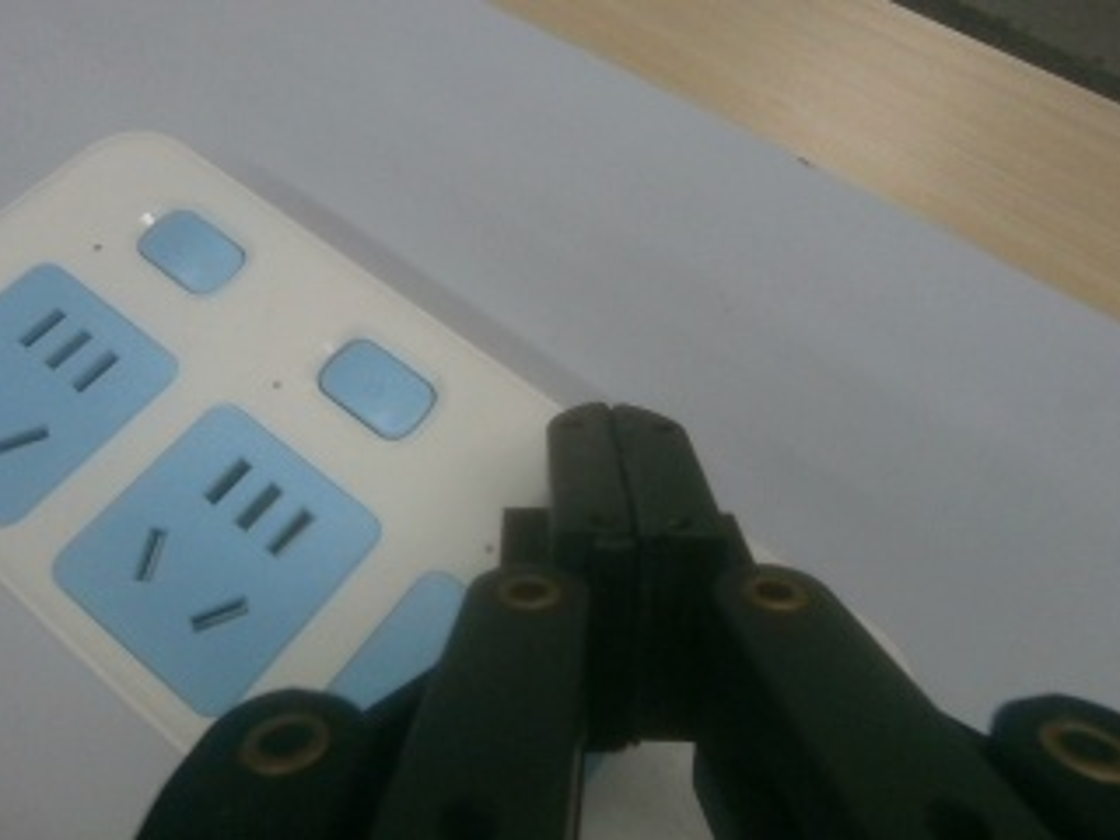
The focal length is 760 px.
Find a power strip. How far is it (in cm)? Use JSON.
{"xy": [215, 446], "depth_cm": 11.5}
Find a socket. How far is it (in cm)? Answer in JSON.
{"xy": [215, 554], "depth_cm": 10.8}
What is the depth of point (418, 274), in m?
0.17
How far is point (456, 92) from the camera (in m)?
0.19
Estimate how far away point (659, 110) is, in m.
0.19
